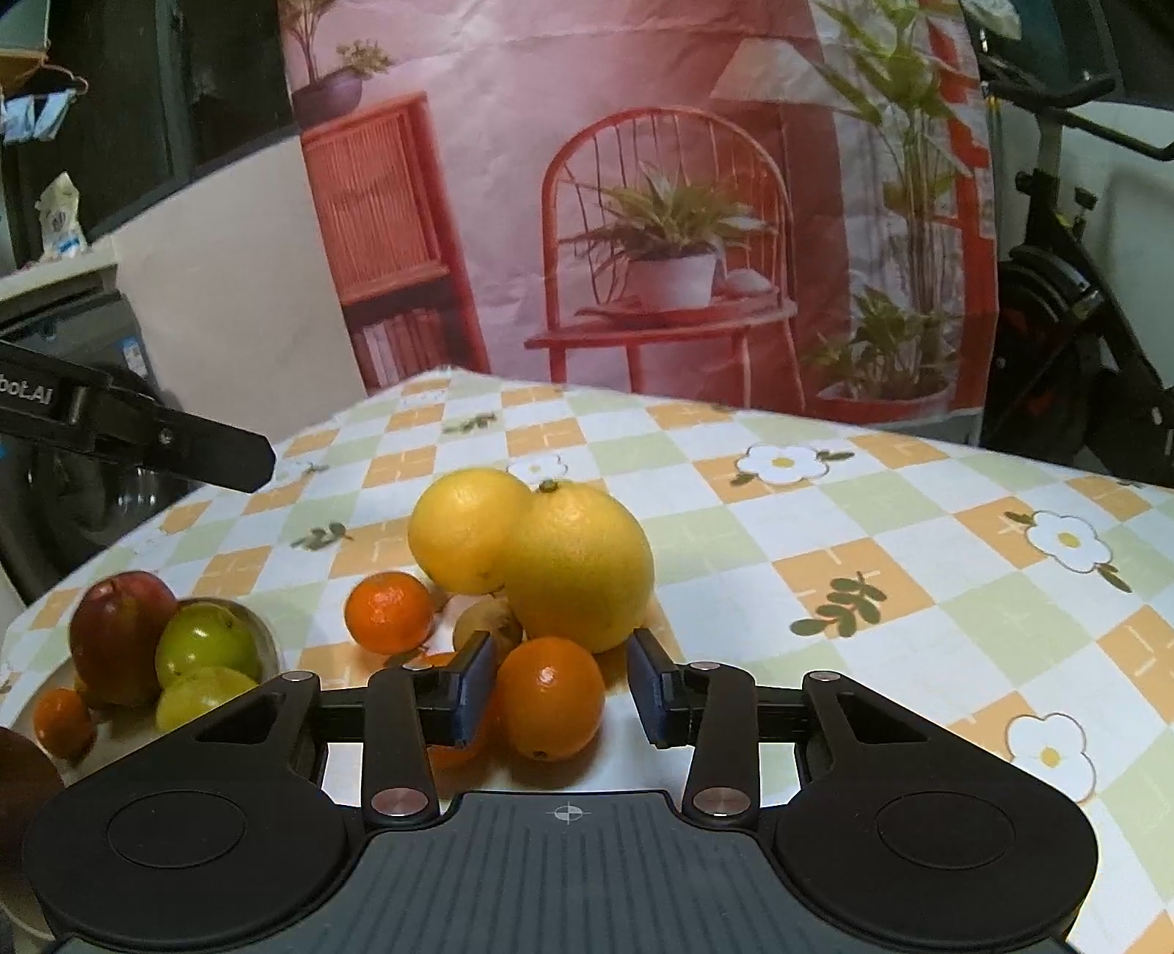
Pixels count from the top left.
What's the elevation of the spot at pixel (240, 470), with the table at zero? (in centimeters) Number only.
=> 10.3
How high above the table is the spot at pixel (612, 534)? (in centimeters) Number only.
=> 4.9
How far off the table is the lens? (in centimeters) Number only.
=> 14.9
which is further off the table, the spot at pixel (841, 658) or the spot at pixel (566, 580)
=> spot at pixel (566, 580)
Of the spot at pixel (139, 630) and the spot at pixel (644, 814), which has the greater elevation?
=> spot at pixel (644, 814)
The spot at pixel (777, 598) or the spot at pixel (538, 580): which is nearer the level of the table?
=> spot at pixel (777, 598)
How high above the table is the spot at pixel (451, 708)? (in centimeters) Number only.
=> 7.4
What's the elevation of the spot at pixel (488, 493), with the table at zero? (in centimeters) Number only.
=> 4.6
